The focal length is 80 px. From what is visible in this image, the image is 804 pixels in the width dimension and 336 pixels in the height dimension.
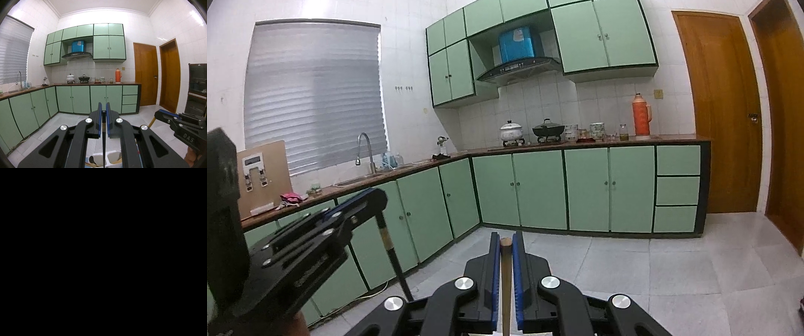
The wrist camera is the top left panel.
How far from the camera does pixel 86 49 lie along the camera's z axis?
2220mm

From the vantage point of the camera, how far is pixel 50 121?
1.350 metres

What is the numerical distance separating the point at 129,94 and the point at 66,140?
1.821 metres

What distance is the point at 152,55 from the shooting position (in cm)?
216.7

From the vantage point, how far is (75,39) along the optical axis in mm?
1855

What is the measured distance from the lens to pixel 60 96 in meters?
1.828

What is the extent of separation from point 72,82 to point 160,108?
105.13 inches

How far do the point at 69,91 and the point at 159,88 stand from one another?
268.6 centimetres

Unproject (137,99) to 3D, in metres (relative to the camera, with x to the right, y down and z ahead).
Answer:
(0.811, 0.359, 1.765)

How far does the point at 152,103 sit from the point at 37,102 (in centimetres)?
316.5

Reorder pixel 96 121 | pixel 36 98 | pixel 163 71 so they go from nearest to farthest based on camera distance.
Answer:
pixel 96 121 < pixel 36 98 < pixel 163 71

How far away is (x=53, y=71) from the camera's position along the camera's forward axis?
230.2 centimetres

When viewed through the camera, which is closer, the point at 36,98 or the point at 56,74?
the point at 36,98

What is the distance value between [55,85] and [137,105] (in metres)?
2.103

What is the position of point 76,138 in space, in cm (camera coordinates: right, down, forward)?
(-2.4, 4.7, 5.5)

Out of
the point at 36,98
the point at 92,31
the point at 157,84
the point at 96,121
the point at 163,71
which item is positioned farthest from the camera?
the point at 157,84

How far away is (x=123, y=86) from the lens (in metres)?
1.746

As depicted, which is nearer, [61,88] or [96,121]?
[96,121]

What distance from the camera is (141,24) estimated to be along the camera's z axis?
2054 mm

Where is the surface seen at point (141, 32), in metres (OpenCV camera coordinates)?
(1.278, -1.732, 2.093)

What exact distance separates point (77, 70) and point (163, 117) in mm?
2398

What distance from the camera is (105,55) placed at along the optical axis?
5.844 feet
